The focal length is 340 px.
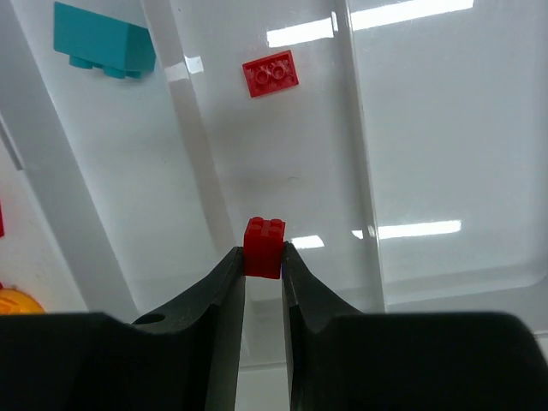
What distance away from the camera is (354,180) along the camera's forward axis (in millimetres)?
188

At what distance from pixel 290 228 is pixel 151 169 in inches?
3.45

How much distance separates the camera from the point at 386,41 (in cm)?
16.2

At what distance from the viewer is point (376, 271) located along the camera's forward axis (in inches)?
8.16

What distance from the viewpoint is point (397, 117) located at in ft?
0.571

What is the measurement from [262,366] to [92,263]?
0.139 meters

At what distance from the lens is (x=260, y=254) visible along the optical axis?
5.36 inches

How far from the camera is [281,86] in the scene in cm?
17.2

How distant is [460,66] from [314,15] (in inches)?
2.95

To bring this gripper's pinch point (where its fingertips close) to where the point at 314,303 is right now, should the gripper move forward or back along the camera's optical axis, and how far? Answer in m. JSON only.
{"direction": "back", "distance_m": 0.067}

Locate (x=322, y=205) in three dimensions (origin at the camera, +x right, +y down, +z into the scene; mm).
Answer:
(27, -2, 195)

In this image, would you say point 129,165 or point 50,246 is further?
point 50,246

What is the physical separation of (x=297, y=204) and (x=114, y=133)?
0.111 m

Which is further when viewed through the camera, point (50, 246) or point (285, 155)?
point (50, 246)

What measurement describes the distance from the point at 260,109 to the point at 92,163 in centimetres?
10.4

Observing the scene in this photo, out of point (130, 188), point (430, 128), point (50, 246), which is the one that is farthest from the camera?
point (50, 246)

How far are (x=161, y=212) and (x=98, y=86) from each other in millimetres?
77

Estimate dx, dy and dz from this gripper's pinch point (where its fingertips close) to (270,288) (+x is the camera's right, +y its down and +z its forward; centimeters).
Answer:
(0.2, 3.3, 7.1)

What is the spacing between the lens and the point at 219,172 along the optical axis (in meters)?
0.191

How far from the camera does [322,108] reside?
17.5 cm

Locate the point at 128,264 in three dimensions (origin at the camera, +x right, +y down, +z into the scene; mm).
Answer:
(-96, 37, 219)

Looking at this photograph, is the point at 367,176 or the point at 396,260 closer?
the point at 367,176

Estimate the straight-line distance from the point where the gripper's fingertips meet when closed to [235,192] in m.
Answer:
0.056

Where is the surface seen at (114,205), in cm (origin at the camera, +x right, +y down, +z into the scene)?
(-9.8, -0.1, 20.5)

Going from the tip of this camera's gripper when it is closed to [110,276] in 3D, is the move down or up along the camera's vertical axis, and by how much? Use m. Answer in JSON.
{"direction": "down", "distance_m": 0.025}

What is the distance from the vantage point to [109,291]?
222mm

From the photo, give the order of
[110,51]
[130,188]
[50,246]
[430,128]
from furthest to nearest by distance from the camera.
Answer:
[50,246], [130,188], [430,128], [110,51]
